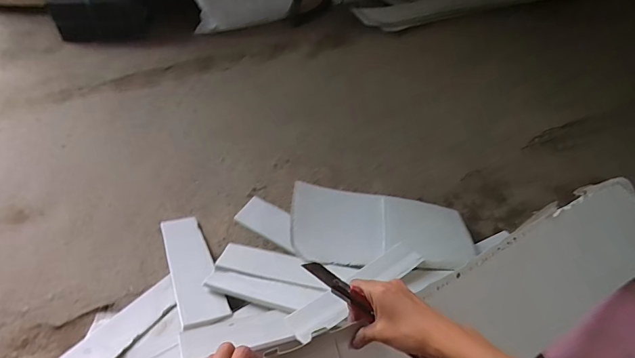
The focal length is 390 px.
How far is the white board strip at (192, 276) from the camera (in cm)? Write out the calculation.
Edge pixels: (181, 218), (207, 323)
True size ≈ 20.4 cm
Apparent size = √((207 − 181)² + (323 − 218)²) = 108 px
Depth = focal length × true size / apparent size = 390 × 20.4 / 108 = 73.7 cm
